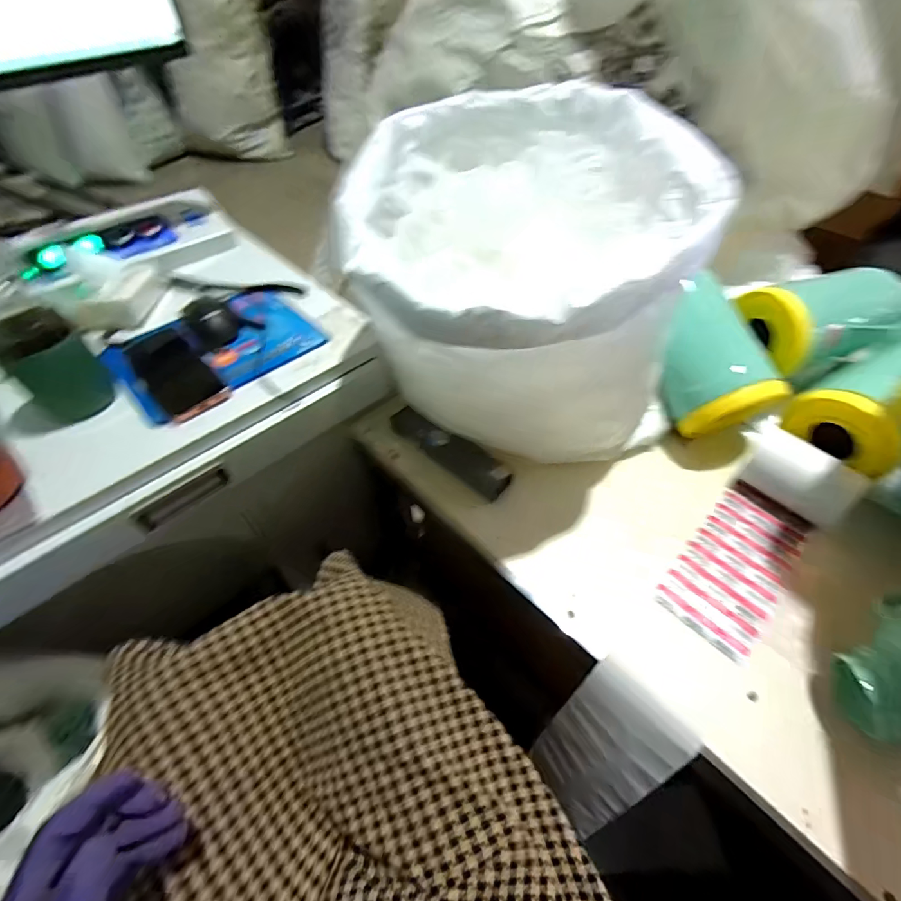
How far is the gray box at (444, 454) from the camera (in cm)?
62.7
